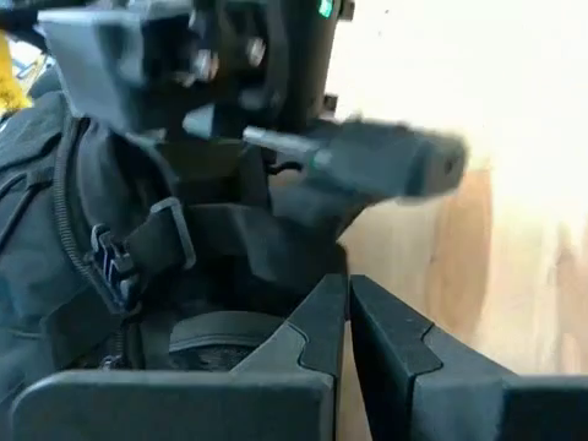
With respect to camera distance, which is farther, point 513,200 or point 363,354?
point 513,200

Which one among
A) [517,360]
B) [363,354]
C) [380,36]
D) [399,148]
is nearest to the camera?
[363,354]

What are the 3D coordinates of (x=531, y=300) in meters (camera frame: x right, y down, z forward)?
(0.107, 0.036, 0.174)

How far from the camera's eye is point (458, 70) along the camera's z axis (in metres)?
0.25

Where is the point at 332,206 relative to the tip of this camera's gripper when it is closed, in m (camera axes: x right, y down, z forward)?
(0.000, -0.025, 0.041)

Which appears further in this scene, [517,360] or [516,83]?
[516,83]

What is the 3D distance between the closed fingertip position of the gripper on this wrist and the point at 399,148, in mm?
48

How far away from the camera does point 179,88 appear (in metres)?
0.12

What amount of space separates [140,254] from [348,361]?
122 millimetres

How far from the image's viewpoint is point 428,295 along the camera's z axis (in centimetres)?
20.4

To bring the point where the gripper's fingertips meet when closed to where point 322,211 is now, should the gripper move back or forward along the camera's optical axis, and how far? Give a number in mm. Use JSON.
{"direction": "forward", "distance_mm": 45}

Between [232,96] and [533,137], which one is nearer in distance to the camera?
[232,96]

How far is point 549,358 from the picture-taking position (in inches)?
6.34

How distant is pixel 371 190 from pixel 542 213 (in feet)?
0.37

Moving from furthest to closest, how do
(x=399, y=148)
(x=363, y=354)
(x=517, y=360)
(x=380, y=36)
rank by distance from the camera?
(x=380, y=36)
(x=517, y=360)
(x=399, y=148)
(x=363, y=354)

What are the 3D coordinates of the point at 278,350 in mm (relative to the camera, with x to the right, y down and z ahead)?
(-2, 21, 63)

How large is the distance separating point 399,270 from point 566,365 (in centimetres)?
8.8

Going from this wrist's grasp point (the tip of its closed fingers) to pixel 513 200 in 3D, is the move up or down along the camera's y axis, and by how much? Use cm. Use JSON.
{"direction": "up", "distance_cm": 3.0}

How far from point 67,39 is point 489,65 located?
0.731ft

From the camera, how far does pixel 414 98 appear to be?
0.26m

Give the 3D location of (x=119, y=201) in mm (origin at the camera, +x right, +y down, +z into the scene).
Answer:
(-81, -9, 188)

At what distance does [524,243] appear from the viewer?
0.606 ft

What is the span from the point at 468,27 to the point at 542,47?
0.181 ft

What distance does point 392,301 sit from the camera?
0.280 feet

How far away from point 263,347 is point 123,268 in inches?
4.99

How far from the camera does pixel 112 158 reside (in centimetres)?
18.7

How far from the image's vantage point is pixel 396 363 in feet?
0.21
